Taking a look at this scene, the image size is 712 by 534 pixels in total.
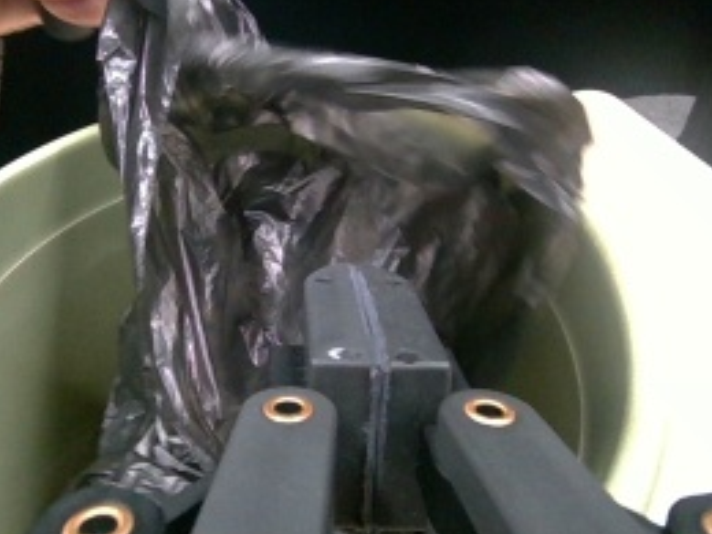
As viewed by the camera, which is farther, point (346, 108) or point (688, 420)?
point (688, 420)

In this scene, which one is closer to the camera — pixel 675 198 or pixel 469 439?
pixel 469 439

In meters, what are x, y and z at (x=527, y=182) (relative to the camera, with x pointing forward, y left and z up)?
(0.137, -0.037, 0.019)

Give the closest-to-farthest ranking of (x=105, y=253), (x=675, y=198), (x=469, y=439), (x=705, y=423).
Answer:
1. (x=469, y=439)
2. (x=105, y=253)
3. (x=705, y=423)
4. (x=675, y=198)

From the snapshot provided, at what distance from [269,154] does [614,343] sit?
10.1 cm

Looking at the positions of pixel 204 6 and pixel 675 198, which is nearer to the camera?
pixel 204 6

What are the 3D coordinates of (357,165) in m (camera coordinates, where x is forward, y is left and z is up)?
(0.146, 0.000, 0.025)

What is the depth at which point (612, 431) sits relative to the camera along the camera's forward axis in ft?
0.489

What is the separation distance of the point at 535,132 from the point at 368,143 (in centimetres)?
3.7

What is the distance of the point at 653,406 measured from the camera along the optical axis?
0.145 m

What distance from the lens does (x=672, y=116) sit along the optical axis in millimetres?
1633

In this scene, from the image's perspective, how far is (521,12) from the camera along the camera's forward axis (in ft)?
4.216

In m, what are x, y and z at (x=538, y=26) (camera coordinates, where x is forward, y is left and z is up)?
(1.325, -0.386, 0.518)

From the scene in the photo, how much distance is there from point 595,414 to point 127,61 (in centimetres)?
15.6

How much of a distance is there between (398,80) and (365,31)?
111.3cm

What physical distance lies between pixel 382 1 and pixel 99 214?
40.96 inches

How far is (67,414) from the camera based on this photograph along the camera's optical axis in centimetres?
24.1

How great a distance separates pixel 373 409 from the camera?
7.9 cm

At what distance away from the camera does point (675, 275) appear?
1.457ft

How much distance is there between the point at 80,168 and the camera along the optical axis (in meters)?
0.224

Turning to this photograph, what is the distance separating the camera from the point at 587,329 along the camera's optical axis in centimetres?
17.1

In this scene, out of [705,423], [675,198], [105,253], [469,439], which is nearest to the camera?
[469,439]

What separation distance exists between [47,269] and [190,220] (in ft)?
0.344
